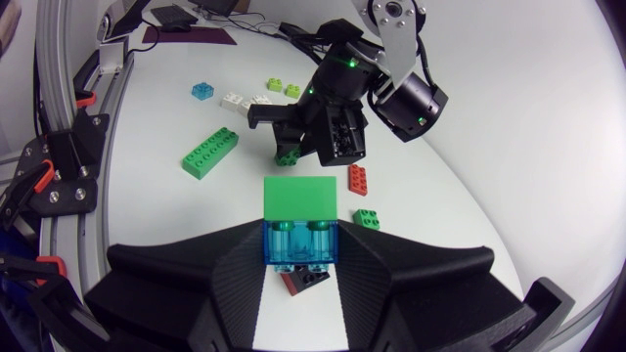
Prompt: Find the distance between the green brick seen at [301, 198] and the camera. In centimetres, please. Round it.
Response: Approximately 10 centimetres.

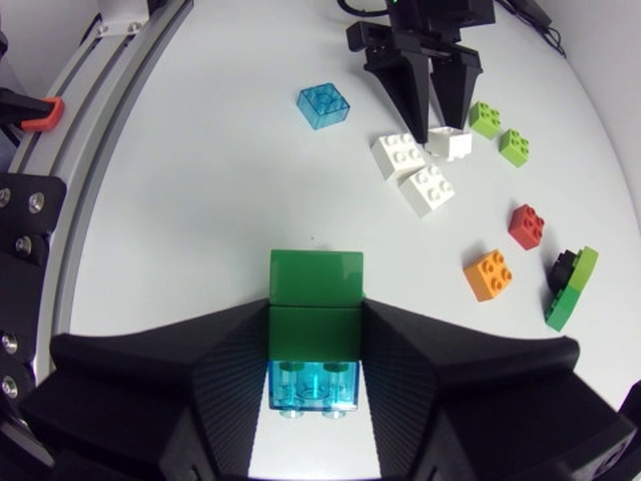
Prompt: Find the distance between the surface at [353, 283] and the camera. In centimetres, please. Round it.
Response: Approximately 10 centimetres.

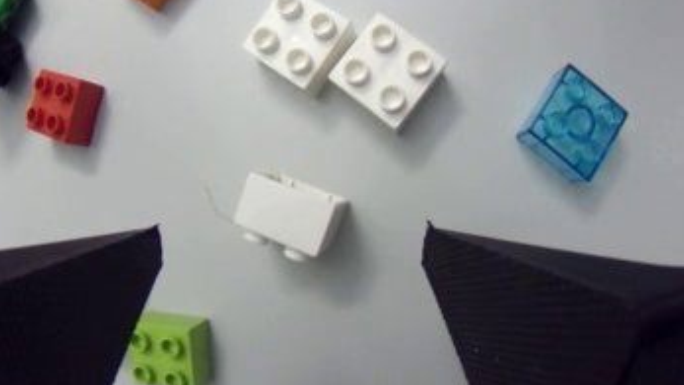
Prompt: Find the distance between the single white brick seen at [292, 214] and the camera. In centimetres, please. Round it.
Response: Approximately 15 centimetres.

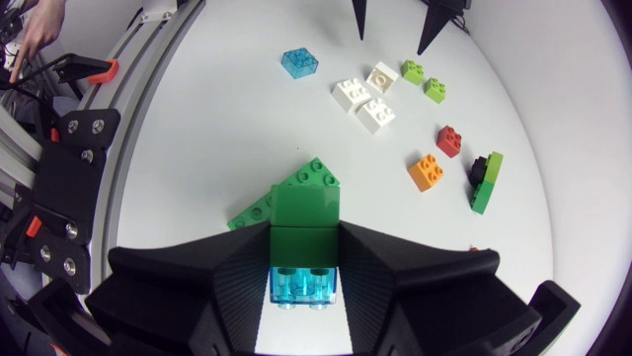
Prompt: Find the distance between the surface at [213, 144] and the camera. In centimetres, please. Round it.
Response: Approximately 20 centimetres.

